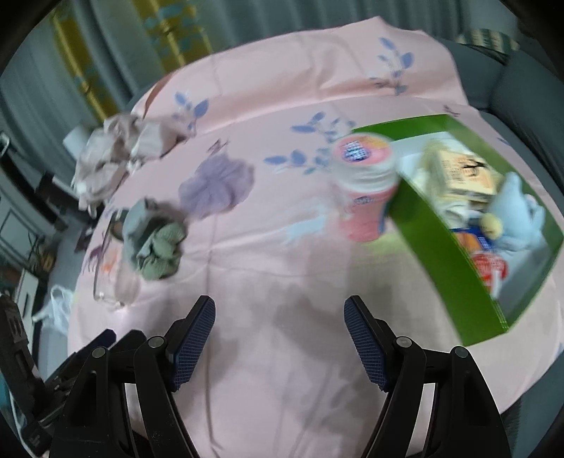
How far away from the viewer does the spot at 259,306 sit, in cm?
Approximately 22.1 cm.

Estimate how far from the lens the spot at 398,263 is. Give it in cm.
Approximately 20.6 cm.

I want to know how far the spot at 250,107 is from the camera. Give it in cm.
Approximately 49.5 cm.

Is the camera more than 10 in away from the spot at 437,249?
Nope.

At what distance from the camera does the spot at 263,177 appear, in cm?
Approximately 33.5 cm.

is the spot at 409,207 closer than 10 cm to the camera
Nope.

